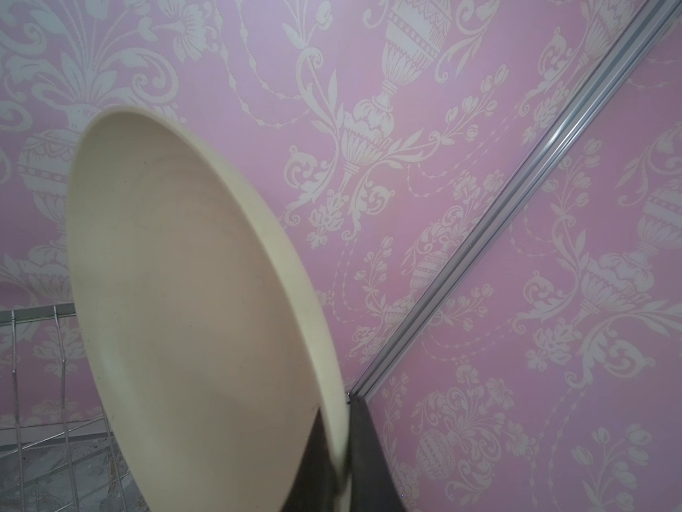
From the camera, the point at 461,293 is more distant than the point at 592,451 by 19 centimeters.
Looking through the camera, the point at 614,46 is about 43 centimeters away.
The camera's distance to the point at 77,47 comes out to 23 centimeters.
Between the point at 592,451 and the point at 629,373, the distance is 12 centimeters.
